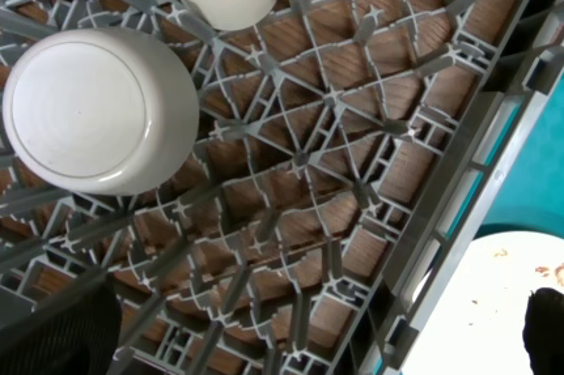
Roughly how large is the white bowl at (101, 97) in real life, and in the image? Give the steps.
Actual span ~ 10.0 cm
Opposite edges: (100, 29), (100, 194)
Span in pixels = 194 - 29 = 165 px
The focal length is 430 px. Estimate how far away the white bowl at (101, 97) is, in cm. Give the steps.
Depth = focal length * actual span / span in pixels = 430 * 10.0 / 165 = 26.1 cm
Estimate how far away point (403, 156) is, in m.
0.344
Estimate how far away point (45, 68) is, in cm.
24.8
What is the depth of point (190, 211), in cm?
34.5
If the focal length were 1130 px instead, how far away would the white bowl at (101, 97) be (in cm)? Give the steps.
Depth = focal length * actual span / span in pixels = 1130 * 10.0 / 165 = 68.5 cm
